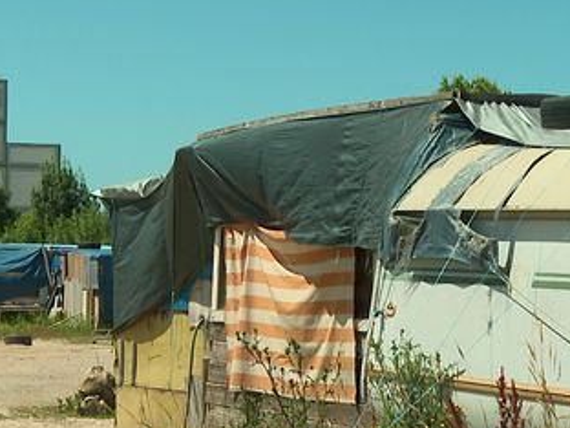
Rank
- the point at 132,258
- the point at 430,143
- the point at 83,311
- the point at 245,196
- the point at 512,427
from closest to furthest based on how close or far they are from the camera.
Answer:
1. the point at 512,427
2. the point at 430,143
3. the point at 245,196
4. the point at 132,258
5. the point at 83,311

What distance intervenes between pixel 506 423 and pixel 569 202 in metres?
1.21

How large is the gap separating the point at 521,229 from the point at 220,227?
4128mm

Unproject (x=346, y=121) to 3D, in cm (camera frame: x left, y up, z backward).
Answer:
(-43, 65, -990)

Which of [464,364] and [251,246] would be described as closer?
[464,364]

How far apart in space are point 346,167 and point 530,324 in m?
2.54

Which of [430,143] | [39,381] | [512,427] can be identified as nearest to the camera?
[512,427]

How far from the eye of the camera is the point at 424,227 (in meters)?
8.40

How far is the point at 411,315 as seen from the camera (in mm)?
8524

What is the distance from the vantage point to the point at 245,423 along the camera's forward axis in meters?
10.4

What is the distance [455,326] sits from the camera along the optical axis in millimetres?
8124

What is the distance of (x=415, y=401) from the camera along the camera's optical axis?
814 cm

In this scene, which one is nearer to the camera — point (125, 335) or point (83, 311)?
point (125, 335)

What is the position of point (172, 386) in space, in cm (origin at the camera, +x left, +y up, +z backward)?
(98, -150, -1221)

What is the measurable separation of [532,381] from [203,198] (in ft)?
14.9

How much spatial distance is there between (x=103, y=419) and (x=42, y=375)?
7.38 m

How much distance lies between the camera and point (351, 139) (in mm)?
9778

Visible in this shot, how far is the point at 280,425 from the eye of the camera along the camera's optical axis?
31.2 feet

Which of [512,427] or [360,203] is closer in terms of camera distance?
[512,427]

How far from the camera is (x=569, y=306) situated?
734 centimetres

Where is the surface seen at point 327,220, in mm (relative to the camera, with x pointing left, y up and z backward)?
(-299, -44, -9807)

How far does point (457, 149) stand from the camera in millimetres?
8798

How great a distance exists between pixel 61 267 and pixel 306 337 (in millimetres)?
32188
